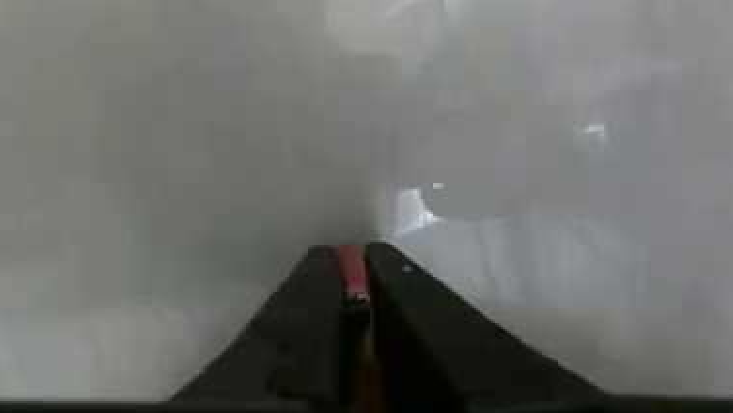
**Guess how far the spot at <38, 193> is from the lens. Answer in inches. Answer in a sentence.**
In this image, the depth of the spot at <38, 193> is roughly 3.7 inches.

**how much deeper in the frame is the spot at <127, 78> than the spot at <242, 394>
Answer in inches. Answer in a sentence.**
The range offset of the spot at <127, 78> beyond the spot at <242, 394> is 1.3 inches.

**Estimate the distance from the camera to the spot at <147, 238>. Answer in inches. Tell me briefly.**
The depth at the spot at <147, 238> is 4.0 inches.

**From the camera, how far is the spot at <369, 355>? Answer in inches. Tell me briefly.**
The spot at <369, 355> is at a depth of 3.6 inches.

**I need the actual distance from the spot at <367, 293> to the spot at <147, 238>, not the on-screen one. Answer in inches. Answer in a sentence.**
The spot at <367, 293> and the spot at <147, 238> sit about 1.5 inches from each other.

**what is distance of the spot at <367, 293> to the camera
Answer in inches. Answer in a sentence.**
Measured from the camera, the spot at <367, 293> is 3.6 inches away.

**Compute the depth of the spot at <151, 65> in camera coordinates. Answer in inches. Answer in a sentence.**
The camera sees the spot at <151, 65> at a depth of 3.6 inches.

